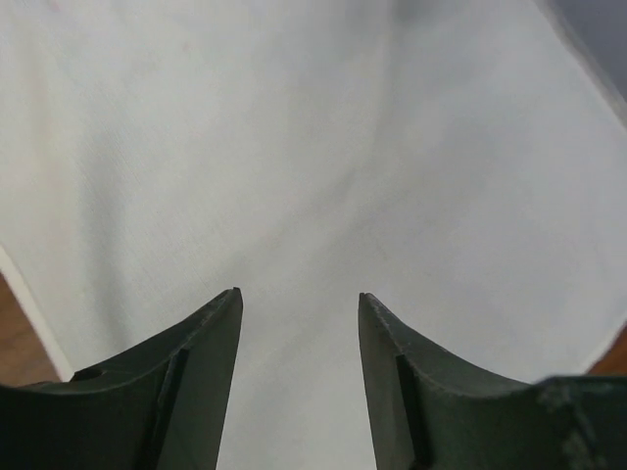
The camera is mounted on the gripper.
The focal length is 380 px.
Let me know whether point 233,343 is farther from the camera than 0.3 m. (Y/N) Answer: N
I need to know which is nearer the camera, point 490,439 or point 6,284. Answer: point 490,439
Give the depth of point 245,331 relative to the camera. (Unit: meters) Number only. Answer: 0.252
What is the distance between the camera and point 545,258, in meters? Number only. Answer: 0.308
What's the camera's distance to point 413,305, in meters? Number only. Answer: 0.279
